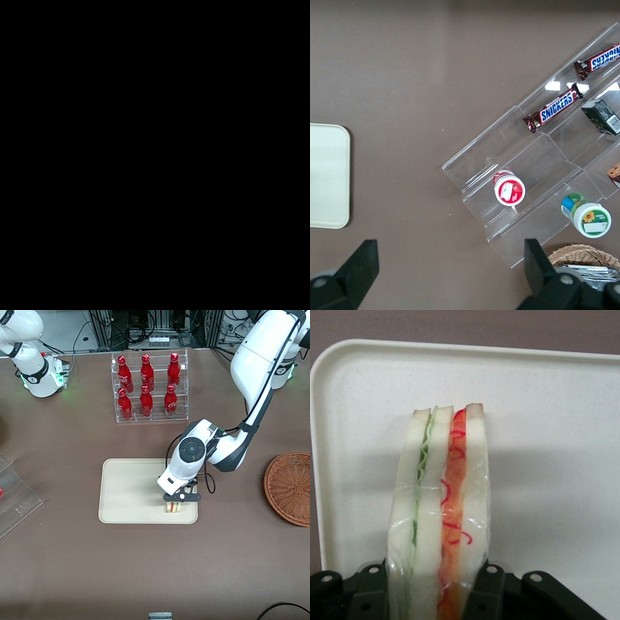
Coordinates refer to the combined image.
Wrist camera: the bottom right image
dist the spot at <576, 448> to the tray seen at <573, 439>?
0.8 centimetres
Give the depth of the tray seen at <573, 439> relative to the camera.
20.4 centimetres
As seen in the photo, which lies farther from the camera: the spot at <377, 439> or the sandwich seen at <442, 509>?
The spot at <377, 439>
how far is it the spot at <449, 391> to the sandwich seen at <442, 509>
10.3 centimetres
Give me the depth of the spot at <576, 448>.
20.5 centimetres
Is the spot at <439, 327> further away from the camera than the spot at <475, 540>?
Yes
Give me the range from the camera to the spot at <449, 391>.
18.5 centimetres
